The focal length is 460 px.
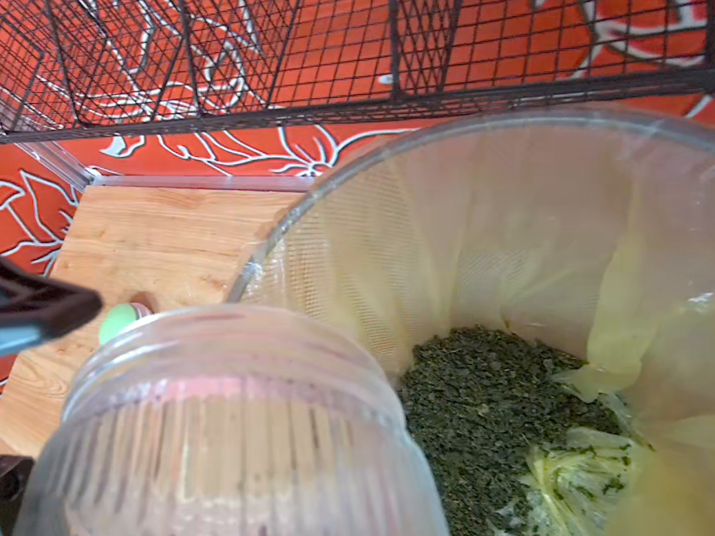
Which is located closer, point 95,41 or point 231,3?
point 231,3

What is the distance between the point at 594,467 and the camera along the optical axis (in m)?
0.405

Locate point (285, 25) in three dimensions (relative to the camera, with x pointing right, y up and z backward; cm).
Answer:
(-6.9, 20.2, -42.7)

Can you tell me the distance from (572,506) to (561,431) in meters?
0.053

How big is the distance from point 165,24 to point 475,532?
52.2 cm

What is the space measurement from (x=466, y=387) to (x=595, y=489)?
0.356 feet

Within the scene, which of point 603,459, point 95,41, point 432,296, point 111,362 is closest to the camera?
point 111,362

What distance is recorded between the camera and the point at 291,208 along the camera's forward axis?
0.255 meters

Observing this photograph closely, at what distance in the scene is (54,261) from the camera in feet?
2.560

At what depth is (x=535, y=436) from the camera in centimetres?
41.8

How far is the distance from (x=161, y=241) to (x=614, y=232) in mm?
587

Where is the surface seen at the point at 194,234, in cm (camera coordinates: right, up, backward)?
(-24.3, 4.7, -65.5)

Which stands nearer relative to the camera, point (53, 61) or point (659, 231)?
point (659, 231)

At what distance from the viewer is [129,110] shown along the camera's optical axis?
59.2 cm

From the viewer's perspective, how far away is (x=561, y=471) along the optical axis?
0.409m

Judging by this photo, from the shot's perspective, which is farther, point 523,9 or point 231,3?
point 231,3

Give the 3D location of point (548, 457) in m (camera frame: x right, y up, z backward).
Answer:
(0.144, -0.142, -0.412)

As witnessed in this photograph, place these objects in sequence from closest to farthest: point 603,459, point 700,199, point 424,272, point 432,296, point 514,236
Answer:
point 700,199, point 514,236, point 424,272, point 432,296, point 603,459

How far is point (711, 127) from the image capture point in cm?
21.2

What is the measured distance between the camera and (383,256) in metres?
0.315

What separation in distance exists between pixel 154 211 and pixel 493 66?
51.3cm

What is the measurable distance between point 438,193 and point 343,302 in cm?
9.0

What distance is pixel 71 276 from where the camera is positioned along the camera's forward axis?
703 millimetres
